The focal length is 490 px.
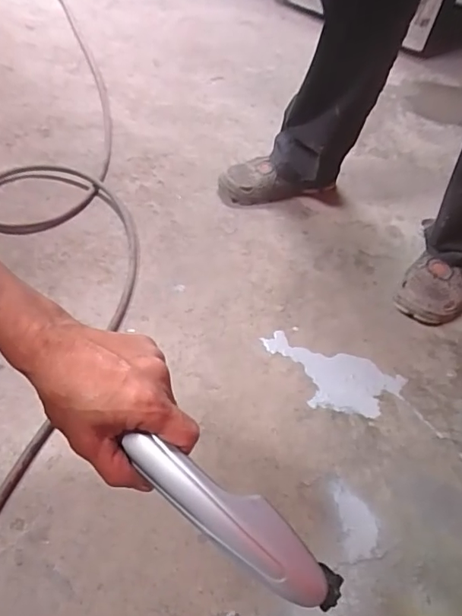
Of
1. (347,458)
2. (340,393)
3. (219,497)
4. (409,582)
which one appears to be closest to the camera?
(219,497)

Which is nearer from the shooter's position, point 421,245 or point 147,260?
point 147,260

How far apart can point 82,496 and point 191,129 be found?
971mm

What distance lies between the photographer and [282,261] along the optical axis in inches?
38.16

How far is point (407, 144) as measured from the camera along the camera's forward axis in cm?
134.9

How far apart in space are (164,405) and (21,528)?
0.401 meters

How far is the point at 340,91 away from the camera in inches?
34.94

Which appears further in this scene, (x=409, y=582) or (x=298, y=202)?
(x=298, y=202)

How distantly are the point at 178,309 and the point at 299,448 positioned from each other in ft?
1.056

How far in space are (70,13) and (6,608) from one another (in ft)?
6.860

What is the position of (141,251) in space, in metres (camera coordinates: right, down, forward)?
(-0.178, -0.100, 0.954)

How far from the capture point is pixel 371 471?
67.4cm

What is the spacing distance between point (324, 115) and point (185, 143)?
1.305 feet

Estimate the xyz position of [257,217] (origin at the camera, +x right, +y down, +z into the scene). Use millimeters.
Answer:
(48, -178, 1071)

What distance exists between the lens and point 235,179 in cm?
108.5

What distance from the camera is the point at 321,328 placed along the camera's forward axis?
85.5 centimetres

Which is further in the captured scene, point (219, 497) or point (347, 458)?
point (347, 458)

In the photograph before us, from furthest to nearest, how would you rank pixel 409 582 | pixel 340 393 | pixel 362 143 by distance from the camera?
pixel 362 143 → pixel 340 393 → pixel 409 582

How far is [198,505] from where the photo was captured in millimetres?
295

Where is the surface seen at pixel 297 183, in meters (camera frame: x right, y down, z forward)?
(0.132, -0.248, 1.085)

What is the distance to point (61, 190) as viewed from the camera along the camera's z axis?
107.7cm

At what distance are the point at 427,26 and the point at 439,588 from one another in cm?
154.8

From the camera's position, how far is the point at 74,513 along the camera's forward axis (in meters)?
0.579
